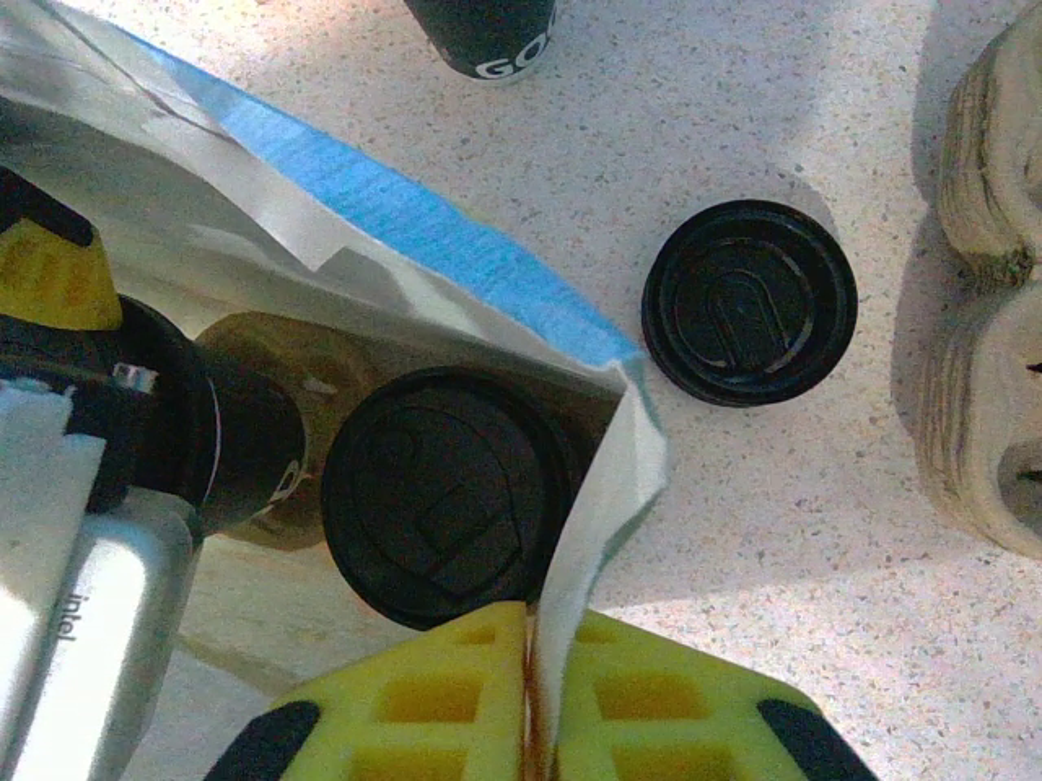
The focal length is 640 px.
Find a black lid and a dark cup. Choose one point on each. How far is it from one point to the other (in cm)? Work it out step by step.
Black lid: pixel (751, 292), depth ≈ 29.1 cm
Dark cup: pixel (490, 39), depth ≈ 28.7 cm
Difference across the image ≈ 16.5 cm
Depth difference = 29.1 - 28.7 = 0.4 cm
Straight-line distance = √(difference across the image² + depth difference²) = √(16.5² + 0.4²) = 16.5 cm
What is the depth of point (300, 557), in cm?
29.1
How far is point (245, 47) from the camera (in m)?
0.358
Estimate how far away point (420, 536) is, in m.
0.204
